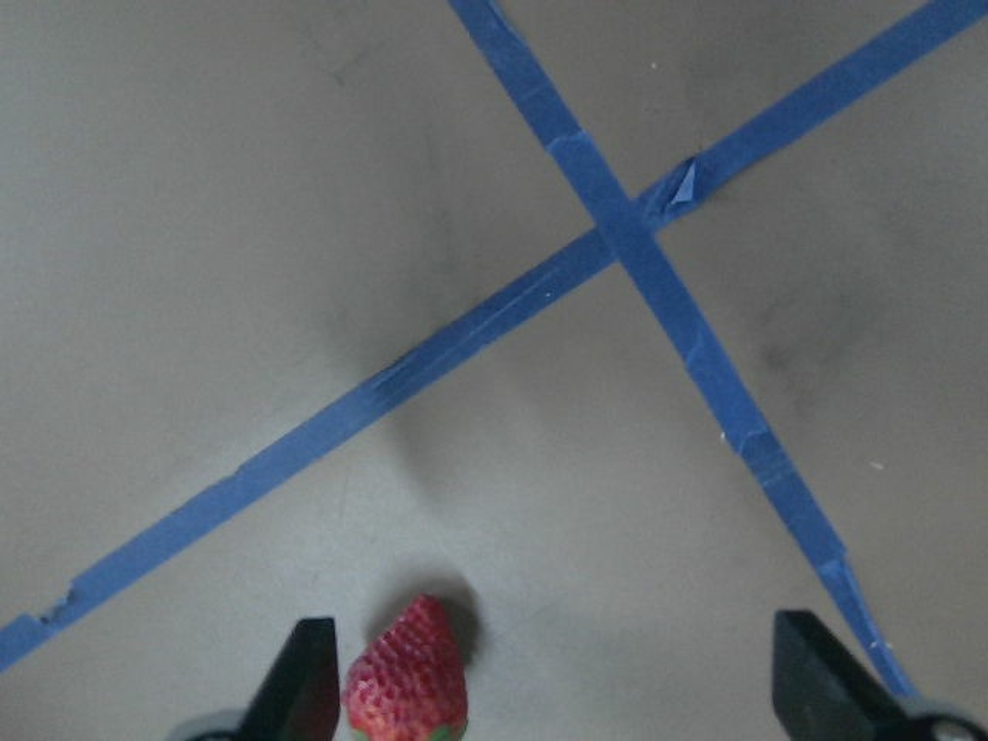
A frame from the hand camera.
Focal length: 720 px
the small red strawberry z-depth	17 centimeters.
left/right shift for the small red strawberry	3 centimeters to the left.
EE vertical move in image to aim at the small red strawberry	Down.
